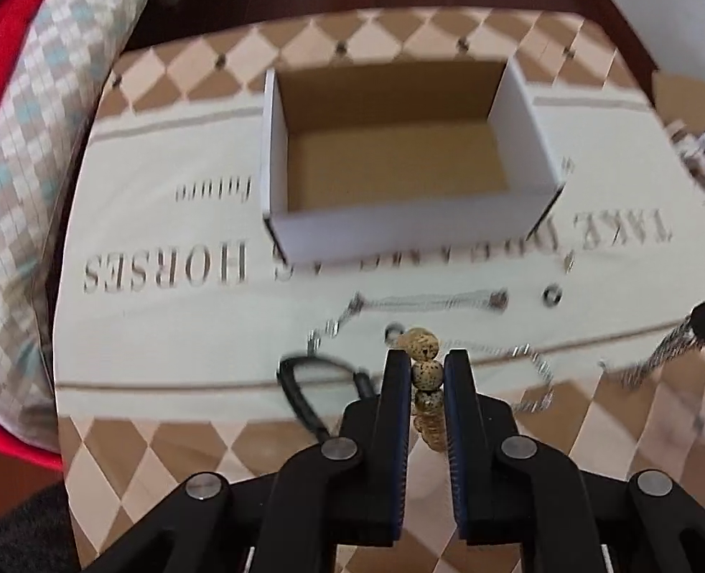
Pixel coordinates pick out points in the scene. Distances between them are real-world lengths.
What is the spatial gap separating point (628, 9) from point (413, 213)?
49.75 inches

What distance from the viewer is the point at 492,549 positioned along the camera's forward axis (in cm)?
23.6

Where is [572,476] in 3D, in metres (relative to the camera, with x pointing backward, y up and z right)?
(-0.068, -0.036, 0.038)

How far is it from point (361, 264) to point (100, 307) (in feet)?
0.674

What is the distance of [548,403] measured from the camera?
266mm

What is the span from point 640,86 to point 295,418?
49.51 inches

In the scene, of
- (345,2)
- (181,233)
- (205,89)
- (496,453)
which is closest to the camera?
(496,453)

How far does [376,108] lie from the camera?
12.84 inches

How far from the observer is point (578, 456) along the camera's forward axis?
0.252 metres

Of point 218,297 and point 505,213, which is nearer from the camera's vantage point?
point 505,213

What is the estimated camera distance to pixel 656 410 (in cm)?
25.7

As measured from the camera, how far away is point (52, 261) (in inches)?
15.38

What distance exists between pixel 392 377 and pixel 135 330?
25.2cm

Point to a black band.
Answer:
(306, 385)

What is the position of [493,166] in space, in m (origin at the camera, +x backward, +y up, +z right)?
(-0.329, 0.096, 0.111)

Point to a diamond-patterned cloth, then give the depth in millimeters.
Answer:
(148, 449), 266 millimeters

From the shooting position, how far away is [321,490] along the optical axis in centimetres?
7.3

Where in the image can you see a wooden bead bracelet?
[425, 345]

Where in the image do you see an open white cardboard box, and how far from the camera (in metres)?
(414, 227), 0.269 metres

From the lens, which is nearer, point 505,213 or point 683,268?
point 505,213

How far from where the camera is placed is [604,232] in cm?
30.7
